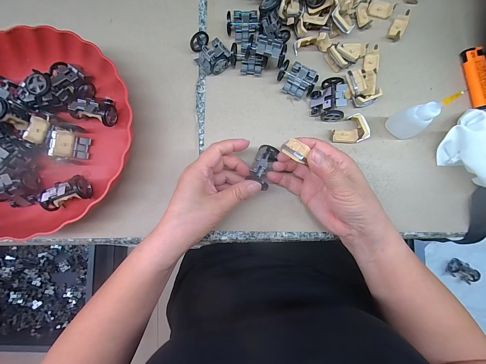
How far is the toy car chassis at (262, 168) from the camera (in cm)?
26.7
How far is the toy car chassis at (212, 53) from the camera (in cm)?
31.0
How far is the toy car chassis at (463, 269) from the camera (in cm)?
51.8
